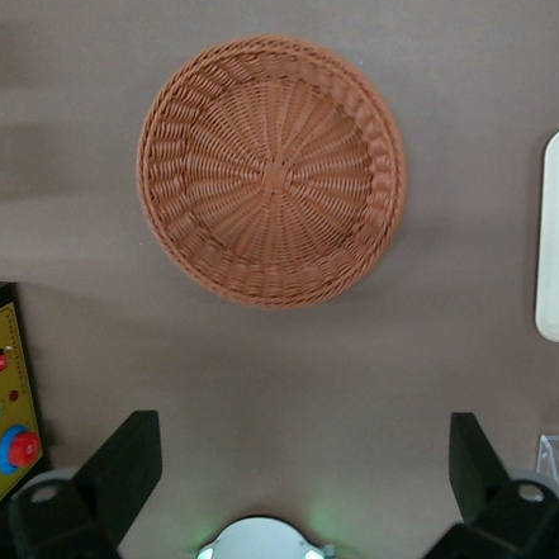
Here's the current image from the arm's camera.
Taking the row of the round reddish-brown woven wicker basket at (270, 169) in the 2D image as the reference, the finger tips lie below it.
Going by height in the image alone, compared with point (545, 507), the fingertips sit higher.
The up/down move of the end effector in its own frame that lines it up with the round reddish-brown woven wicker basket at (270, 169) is 9.0 cm up.
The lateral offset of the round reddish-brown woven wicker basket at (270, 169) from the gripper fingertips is 7.3 cm to the left.
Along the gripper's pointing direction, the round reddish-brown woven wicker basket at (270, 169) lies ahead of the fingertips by 42.8 cm.
